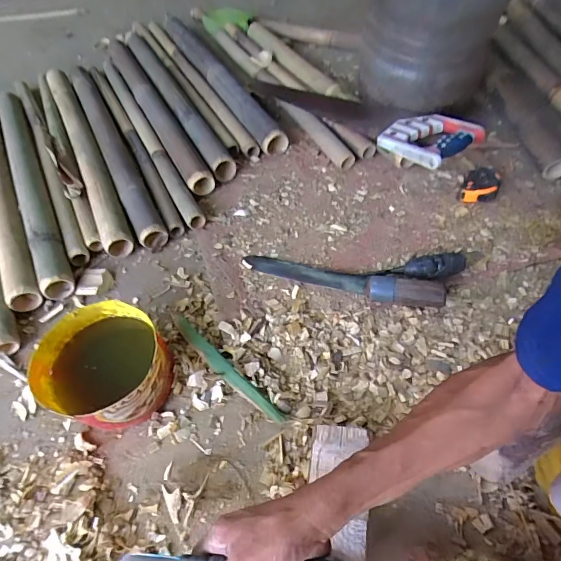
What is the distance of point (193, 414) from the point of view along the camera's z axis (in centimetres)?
52.7

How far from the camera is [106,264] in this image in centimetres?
66.2

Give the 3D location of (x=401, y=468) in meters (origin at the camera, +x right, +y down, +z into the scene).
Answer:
(0.097, 0.150, 0.307)

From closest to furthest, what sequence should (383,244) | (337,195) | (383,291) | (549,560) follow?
(549,560) → (383,291) → (383,244) → (337,195)

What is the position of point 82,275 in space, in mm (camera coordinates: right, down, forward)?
(-330, -8, 642)

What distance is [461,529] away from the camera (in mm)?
437

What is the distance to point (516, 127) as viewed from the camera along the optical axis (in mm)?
724

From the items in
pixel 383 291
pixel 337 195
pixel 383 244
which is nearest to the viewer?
pixel 383 291

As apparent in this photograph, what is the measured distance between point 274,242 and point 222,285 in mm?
120

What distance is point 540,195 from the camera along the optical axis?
0.67m

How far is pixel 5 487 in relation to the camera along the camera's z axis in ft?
1.58

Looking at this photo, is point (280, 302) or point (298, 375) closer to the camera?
point (298, 375)

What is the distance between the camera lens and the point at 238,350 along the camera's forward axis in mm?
551

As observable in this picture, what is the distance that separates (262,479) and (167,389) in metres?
0.17

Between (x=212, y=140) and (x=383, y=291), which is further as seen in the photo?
(x=212, y=140)

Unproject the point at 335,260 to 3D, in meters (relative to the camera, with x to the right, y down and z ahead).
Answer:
(0.090, -0.033, 0.634)

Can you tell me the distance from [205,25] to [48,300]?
1.07 meters

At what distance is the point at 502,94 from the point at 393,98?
0.24 meters

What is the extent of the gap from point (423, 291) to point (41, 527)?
573 millimetres

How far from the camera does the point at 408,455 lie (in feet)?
1.02

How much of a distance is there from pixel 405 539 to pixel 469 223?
0.48 metres

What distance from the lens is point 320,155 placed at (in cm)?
76.6

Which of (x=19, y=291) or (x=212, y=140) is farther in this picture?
(x=212, y=140)
